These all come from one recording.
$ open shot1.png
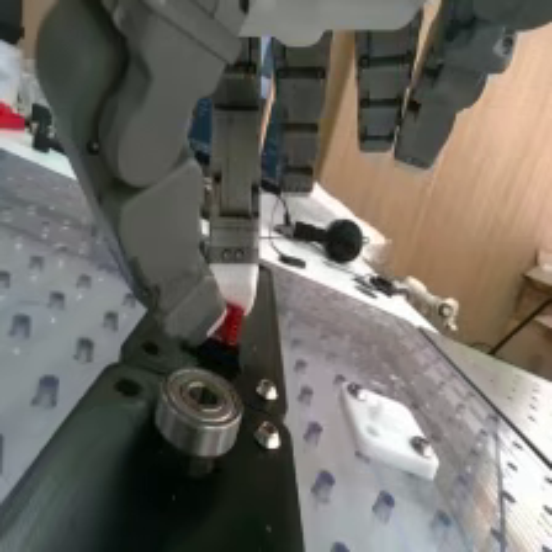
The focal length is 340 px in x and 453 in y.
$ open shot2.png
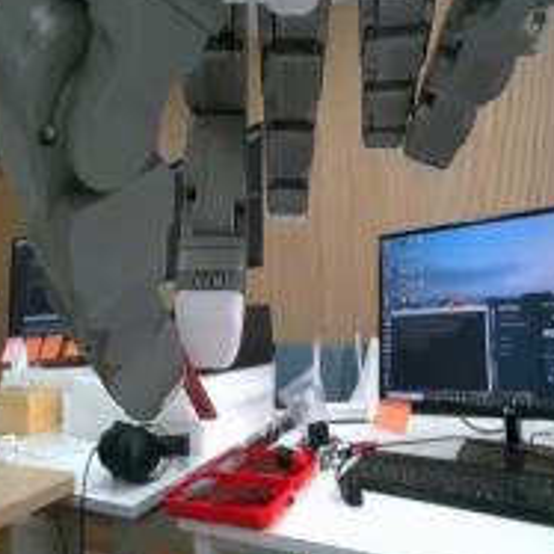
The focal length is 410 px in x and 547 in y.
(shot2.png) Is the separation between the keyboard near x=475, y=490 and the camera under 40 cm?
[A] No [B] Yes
[A] No
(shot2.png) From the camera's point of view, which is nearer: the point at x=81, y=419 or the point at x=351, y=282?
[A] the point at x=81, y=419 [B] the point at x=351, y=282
[A] the point at x=81, y=419
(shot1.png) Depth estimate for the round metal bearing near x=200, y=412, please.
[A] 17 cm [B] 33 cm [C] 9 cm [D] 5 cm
[C] 9 cm
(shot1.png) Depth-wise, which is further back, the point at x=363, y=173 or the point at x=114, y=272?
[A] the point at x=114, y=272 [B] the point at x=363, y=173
[B] the point at x=363, y=173
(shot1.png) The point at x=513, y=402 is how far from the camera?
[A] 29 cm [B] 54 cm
[A] 29 cm
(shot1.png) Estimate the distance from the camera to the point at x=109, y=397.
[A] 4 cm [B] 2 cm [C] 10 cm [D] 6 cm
[C] 10 cm
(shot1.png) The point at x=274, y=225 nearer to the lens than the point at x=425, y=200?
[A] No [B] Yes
[B] Yes
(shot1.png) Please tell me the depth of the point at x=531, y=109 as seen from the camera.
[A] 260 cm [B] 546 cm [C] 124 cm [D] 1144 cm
[A] 260 cm
